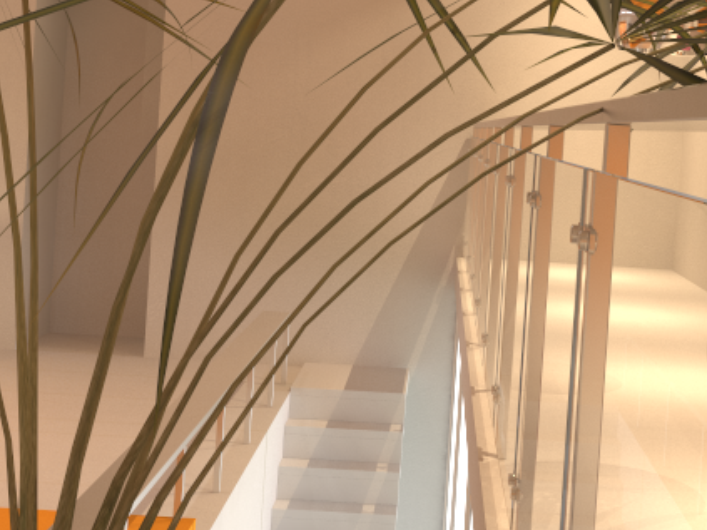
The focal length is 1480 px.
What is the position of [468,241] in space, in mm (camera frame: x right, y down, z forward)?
(630, -127, 8076)

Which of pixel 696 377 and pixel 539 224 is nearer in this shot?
pixel 696 377

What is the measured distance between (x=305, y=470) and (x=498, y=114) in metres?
2.74

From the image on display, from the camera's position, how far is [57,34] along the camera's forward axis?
10545mm

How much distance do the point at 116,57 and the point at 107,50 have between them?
0.25 ft

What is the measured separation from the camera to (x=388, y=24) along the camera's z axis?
9.82 metres

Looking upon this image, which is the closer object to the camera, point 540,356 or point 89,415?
point 89,415

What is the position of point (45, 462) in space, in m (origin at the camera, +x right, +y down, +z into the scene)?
(-1.40, 0.90, 7.07)

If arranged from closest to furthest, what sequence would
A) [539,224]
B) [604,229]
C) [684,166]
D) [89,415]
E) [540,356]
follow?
[604,229]
[89,415]
[540,356]
[539,224]
[684,166]

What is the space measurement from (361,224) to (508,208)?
20.3 ft

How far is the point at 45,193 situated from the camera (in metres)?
10.6

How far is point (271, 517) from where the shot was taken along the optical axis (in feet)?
28.0

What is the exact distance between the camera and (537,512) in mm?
2280

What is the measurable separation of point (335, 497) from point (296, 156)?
241 cm

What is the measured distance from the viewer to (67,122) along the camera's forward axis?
10870 millimetres

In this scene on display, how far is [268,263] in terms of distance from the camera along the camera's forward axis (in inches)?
394

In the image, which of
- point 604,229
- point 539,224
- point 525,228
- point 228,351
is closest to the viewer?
point 604,229

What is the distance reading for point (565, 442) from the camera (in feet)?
6.23

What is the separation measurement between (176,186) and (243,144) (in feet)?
1.71

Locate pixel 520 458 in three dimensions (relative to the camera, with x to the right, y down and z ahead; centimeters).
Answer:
(31, 36, 274)

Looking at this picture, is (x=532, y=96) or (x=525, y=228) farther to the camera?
(x=532, y=96)

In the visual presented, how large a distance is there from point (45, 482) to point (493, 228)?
2891mm

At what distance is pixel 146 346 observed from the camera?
10.1 m
